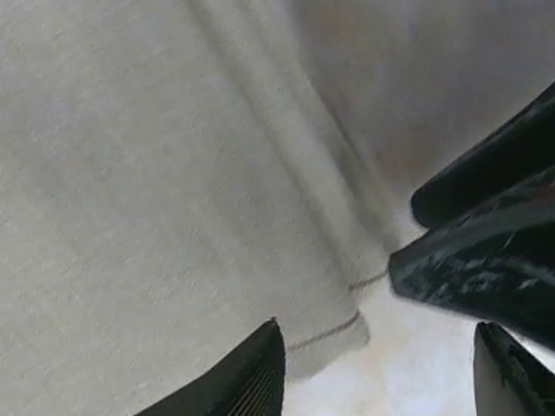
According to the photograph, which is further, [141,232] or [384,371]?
[384,371]

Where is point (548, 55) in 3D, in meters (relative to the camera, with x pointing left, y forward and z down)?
(-0.074, 0.172, -0.042)

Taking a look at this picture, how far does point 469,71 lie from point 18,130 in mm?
111

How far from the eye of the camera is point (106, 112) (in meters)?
0.160

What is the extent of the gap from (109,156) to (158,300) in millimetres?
40

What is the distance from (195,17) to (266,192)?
45mm

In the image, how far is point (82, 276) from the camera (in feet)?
0.564

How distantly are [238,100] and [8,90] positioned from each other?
50 mm

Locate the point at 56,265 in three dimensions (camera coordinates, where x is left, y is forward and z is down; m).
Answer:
(0.053, 0.170, 0.015)

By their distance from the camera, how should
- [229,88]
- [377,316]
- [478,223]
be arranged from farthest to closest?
[377,316] > [229,88] > [478,223]

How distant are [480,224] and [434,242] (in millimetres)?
14

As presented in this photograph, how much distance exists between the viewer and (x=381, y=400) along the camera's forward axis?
0.659 feet

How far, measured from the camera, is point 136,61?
15.8 cm

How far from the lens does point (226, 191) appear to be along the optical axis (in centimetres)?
17.1

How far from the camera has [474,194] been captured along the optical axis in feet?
0.506

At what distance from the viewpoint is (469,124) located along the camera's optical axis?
6.91 inches

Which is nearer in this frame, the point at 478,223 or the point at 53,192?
the point at 478,223

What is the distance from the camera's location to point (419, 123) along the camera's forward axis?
0.173 m

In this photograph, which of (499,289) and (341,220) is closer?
(499,289)

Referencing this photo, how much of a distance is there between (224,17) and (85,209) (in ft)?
0.186

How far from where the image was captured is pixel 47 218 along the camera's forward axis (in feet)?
0.545

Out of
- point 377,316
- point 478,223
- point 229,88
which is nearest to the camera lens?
point 478,223

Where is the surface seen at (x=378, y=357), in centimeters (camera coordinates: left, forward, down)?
(-3.1, 19.6, 4.6)
